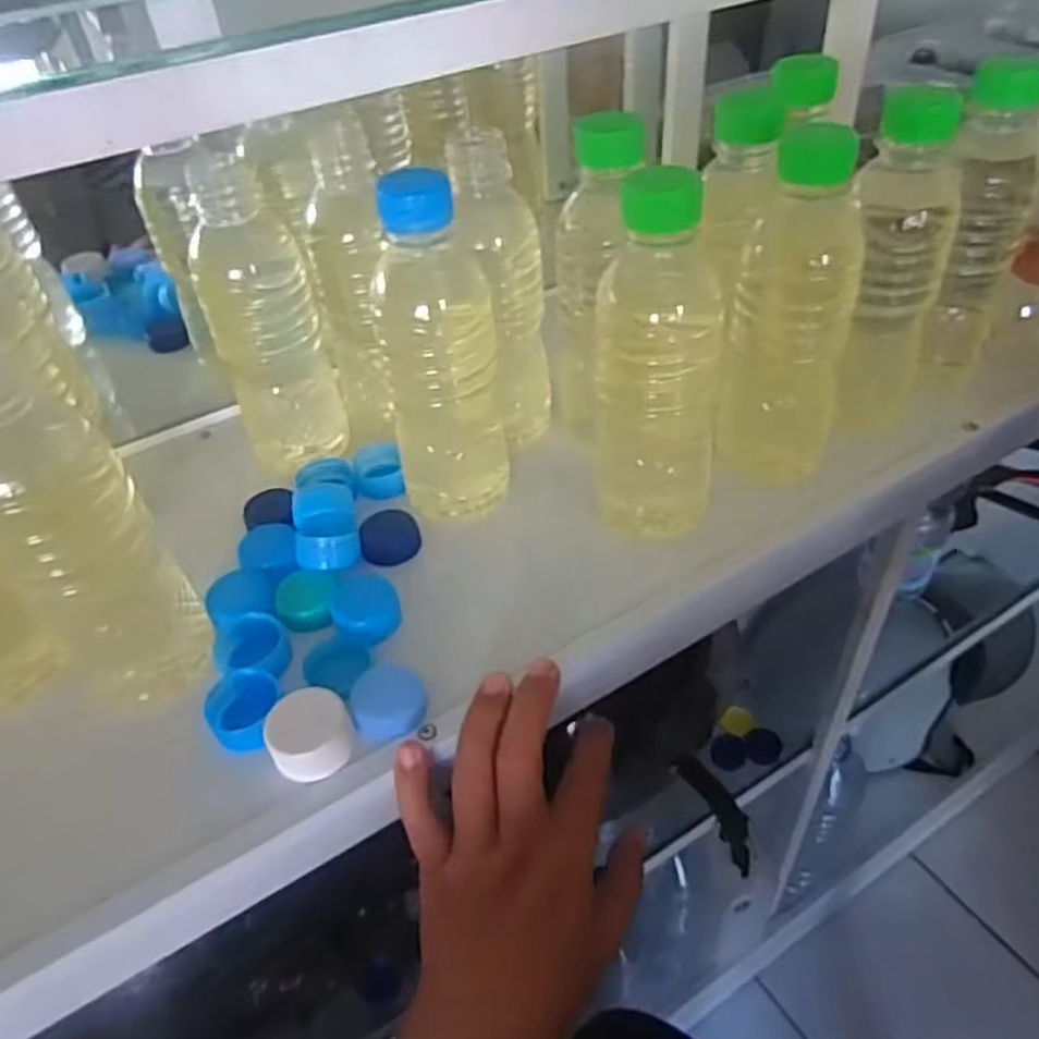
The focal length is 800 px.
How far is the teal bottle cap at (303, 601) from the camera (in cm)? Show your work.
Edges: (303, 569), (303, 632)
True span ≈ 3.0 cm
Apparent span = 632 - 569 = 63 px
Distance from the camera = focal length × true span / apparent span = 800 × 3.0 / 63 = 38.1 cm
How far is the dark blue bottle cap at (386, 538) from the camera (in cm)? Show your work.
Edges: (359, 537), (422, 537)
True span ≈ 3.3 cm
Apparent span = 422 - 359 = 63 px
Distance from the camera = focal length × true span / apparent span = 800 × 3.3 / 63 = 41.9 cm
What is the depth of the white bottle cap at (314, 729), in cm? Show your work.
Edges: (309, 687), (309, 783)
True span ≈ 3.9 cm
Apparent span = 783 - 687 = 96 px
Distance from the camera = focal length × true span / apparent span = 800 × 3.9 / 96 = 32.5 cm
